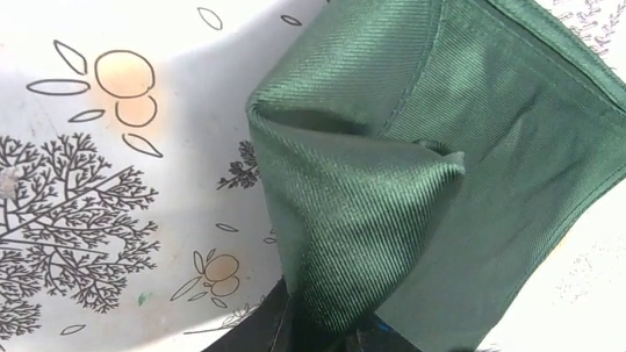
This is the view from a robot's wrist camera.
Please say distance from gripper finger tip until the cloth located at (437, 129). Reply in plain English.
63 mm from the fingertips.
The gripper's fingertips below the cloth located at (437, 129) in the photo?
Yes.
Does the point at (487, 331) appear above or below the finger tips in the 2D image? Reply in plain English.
The point at (487, 331) appears below the finger tips in the 2D image.
